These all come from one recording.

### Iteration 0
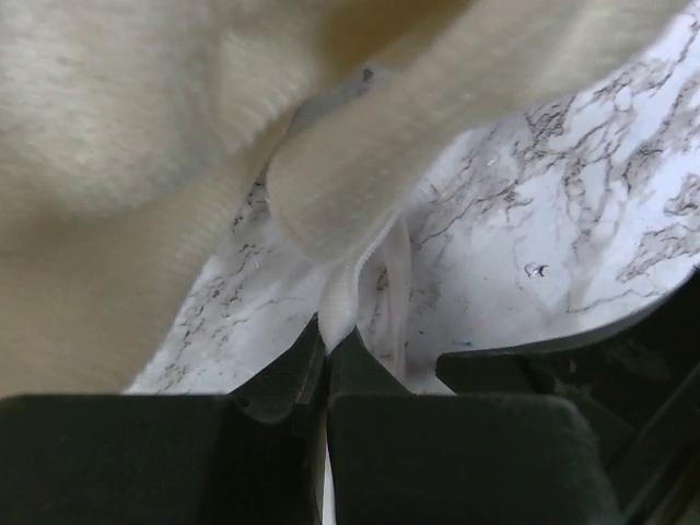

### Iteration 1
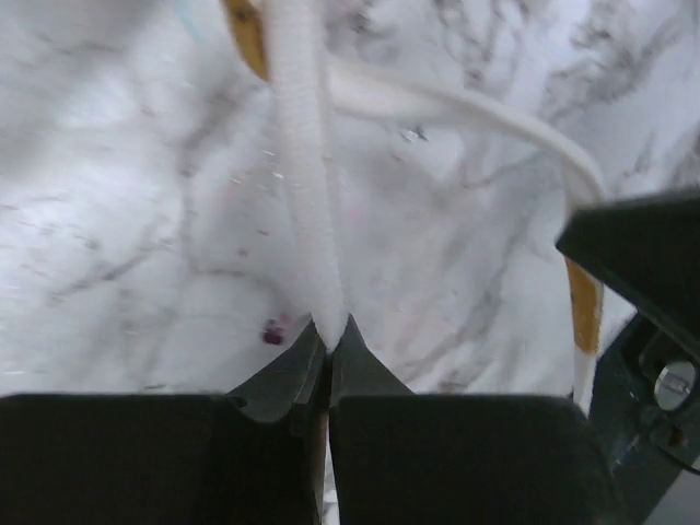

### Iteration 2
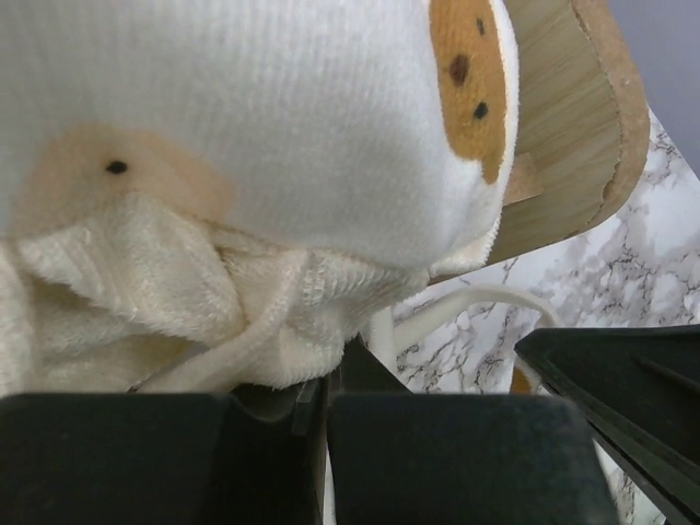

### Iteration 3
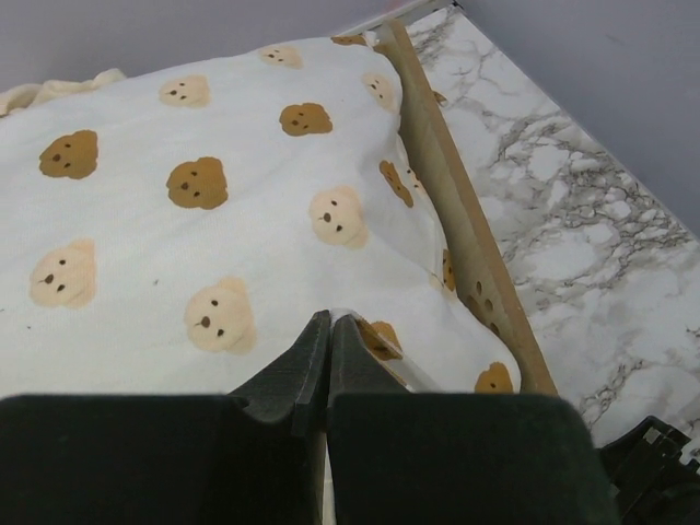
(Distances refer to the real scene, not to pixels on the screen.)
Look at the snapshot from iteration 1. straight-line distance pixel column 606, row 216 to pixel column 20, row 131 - 151 millimetres
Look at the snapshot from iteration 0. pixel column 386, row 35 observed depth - 160 millimetres
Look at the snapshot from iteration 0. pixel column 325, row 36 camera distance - 154 millimetres
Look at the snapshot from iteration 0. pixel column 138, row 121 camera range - 140 millimetres
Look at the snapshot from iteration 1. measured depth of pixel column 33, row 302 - 119 millimetres
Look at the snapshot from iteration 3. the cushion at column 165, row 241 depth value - 226 millimetres
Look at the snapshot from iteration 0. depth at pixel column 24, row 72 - 130 millimetres
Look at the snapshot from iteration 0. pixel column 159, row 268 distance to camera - 155 millimetres
